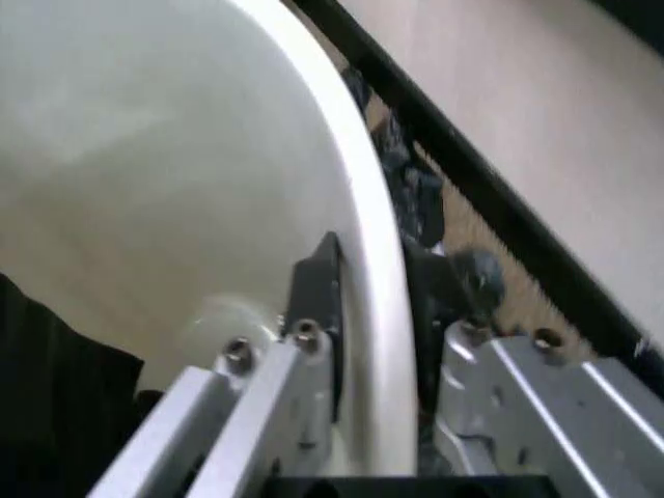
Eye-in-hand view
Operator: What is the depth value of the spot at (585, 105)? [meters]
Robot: 0.247 m
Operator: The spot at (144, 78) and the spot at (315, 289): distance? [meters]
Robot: 0.115 m
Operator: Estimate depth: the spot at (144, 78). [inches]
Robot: 5.8 in
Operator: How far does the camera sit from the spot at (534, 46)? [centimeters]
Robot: 26.0 cm
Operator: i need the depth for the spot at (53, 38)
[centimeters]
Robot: 13.4 cm
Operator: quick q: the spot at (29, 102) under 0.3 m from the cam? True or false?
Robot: true
